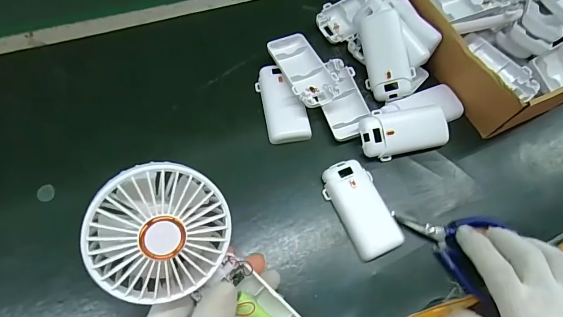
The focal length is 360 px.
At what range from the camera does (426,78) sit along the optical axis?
16.11 inches

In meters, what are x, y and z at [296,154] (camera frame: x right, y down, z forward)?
(0.016, -0.004, 0.368)

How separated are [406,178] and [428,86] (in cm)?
12.0

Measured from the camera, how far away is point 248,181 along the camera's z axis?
14.04 inches

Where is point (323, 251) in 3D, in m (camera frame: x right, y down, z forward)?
(0.038, 0.085, 0.330)

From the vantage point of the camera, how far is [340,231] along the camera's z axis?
33.8 centimetres

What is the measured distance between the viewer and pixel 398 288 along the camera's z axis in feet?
1.05

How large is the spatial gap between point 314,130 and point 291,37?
113mm

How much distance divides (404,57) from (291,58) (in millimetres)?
121

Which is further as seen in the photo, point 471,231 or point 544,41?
point 544,41

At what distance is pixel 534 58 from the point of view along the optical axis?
1.270ft

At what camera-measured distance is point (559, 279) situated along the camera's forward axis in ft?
0.94

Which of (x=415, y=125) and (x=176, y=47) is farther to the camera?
(x=176, y=47)

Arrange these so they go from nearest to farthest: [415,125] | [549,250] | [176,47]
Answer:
[549,250]
[415,125]
[176,47]

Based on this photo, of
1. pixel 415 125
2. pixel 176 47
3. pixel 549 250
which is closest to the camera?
pixel 549 250

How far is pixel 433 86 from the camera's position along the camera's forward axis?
0.41 meters

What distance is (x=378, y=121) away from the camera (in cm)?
36.1

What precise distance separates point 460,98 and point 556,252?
17.7 centimetres

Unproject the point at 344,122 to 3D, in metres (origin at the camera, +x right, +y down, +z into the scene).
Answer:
(0.067, -0.038, 0.382)

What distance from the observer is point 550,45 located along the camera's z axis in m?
0.38

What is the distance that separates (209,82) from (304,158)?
139 mm

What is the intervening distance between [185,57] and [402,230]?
11.68 inches

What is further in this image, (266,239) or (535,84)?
(535,84)
